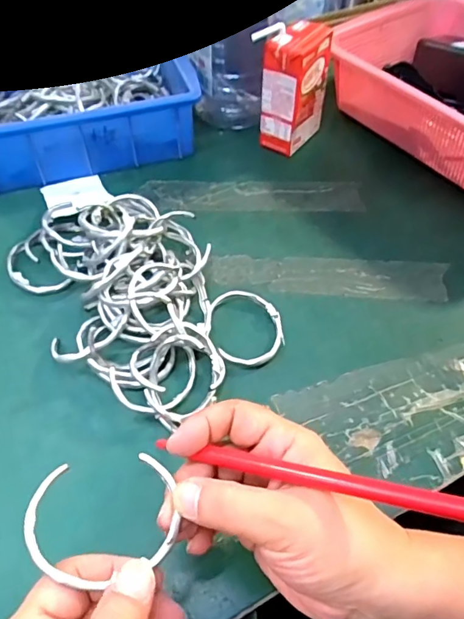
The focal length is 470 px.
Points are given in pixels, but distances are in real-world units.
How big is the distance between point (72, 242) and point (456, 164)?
367 millimetres

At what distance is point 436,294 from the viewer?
40.0 cm

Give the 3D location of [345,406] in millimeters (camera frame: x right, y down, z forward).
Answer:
(81, 69, 339)

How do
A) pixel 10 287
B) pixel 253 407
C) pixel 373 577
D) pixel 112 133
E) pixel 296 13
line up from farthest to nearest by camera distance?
pixel 296 13 > pixel 112 133 > pixel 10 287 > pixel 253 407 > pixel 373 577

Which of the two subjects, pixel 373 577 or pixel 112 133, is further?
pixel 112 133

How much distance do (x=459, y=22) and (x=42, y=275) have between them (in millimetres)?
552

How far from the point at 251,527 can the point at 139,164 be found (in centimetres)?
39.1

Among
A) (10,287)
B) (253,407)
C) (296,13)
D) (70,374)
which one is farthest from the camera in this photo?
(296,13)

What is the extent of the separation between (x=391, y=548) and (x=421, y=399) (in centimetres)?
15.0

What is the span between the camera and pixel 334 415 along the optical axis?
33.4 centimetres

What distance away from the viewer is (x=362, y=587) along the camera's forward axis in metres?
0.203

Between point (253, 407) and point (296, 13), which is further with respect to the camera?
point (296, 13)

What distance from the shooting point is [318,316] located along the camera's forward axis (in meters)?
0.383

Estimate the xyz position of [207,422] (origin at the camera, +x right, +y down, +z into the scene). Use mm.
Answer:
(-12, 57, 240)

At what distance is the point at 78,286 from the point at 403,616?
1.041 ft

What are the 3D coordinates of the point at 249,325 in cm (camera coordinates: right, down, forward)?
(1.4, 1.2, 37.7)

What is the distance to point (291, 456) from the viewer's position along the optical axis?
0.230 m

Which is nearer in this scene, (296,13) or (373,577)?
(373,577)

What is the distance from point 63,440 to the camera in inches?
12.60

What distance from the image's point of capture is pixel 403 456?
1.041 feet

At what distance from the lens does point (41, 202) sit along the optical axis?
45.8 cm

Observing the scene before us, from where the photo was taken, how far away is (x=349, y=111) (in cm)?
54.0

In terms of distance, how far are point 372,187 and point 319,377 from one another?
0.226 m
